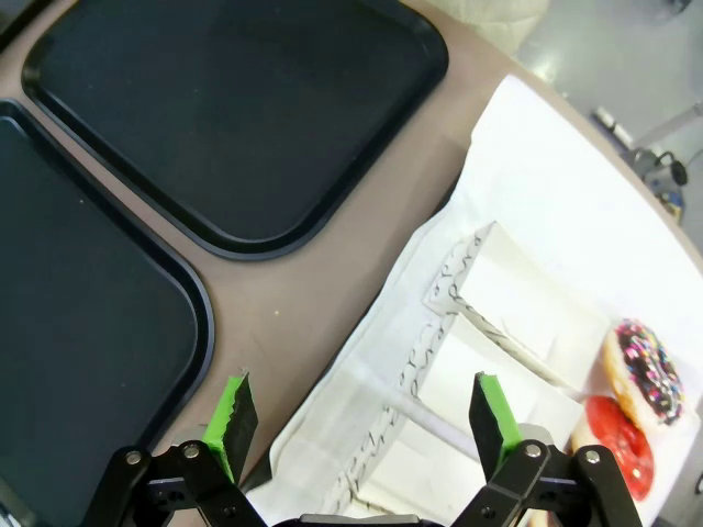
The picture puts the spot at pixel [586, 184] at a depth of 0.250 m.
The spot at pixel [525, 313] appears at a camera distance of 0.217 m.
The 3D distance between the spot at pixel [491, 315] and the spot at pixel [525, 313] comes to 0.025 m.
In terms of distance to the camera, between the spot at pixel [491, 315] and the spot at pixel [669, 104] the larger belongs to the spot at pixel [669, 104].
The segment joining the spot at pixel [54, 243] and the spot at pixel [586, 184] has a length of 0.367 m.
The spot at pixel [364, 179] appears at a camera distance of 0.245 m.
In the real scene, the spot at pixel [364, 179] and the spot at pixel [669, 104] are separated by 1.849 m, point to point.
